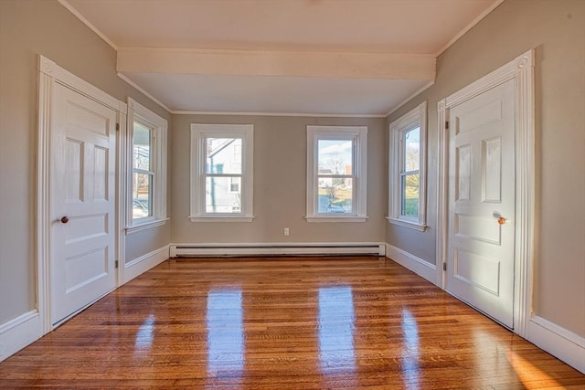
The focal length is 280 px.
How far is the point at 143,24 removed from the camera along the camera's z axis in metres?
2.58

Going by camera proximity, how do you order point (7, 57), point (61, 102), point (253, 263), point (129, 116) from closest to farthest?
point (7, 57) < point (61, 102) < point (129, 116) < point (253, 263)

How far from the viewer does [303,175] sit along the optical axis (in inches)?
179

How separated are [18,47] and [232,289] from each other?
8.34 feet

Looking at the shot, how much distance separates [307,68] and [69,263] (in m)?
2.87

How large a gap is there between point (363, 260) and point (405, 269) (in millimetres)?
658

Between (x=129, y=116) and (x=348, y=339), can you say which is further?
(x=129, y=116)

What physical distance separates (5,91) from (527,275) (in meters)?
3.66

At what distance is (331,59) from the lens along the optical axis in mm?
3070

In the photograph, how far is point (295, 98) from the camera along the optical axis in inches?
148

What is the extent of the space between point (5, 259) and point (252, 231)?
2988mm

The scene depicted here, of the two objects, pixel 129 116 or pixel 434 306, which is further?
pixel 129 116

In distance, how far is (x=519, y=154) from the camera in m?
2.05

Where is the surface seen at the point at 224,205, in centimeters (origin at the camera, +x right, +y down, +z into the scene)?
(-109, 16, 457)

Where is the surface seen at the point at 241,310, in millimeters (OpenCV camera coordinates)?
(-441, 1009, 2471)

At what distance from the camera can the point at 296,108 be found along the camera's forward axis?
13.8ft

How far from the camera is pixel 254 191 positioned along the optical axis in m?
4.52

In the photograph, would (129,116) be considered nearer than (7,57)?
No

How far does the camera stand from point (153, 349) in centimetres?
188

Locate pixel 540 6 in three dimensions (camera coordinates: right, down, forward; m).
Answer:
(1.67, -1.27, 1.92)

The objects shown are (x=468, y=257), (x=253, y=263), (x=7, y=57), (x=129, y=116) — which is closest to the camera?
(x=7, y=57)

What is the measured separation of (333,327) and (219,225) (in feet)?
9.16

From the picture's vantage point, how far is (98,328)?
2166 millimetres
